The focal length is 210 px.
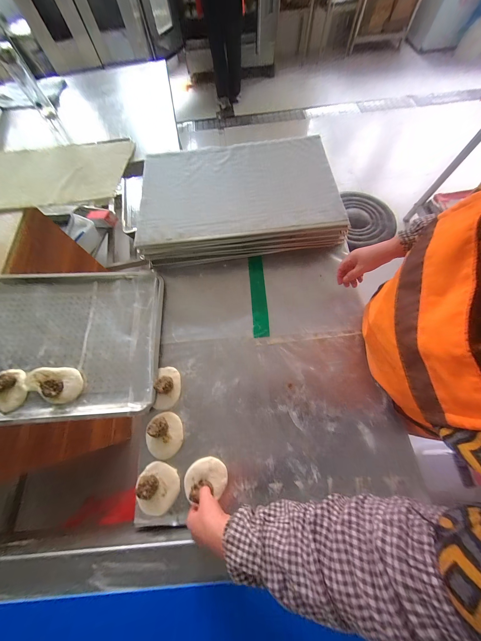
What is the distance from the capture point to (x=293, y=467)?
17.74 inches

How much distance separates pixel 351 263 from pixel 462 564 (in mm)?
474

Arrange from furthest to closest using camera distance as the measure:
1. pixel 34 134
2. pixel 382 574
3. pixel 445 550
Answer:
pixel 34 134 > pixel 382 574 > pixel 445 550

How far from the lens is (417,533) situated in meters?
0.182

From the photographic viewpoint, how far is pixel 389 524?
200mm

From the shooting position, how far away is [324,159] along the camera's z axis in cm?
68.3

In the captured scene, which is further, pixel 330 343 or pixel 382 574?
pixel 330 343

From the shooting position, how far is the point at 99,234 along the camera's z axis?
143.1 centimetres

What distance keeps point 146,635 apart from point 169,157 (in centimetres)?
124.1

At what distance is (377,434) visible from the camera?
0.454 metres

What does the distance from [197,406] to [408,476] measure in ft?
1.532

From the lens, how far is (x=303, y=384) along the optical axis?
1.671ft

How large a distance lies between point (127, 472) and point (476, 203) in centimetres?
182.1

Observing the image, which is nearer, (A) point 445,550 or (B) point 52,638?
(A) point 445,550

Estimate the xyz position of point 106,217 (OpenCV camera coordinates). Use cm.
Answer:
(-92.0, -71.1, 143.1)

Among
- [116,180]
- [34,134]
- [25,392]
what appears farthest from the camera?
[34,134]

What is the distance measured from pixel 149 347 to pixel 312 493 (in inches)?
19.59

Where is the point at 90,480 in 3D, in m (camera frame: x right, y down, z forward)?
(-0.843, 0.902, 1.170)

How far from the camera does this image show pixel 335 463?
1.469ft

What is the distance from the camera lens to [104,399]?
1.665 feet

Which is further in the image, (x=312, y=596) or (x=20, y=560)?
(x=20, y=560)

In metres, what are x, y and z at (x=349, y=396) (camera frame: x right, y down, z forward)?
(0.258, 0.179, 0.490)

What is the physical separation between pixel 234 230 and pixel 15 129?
1.570 meters
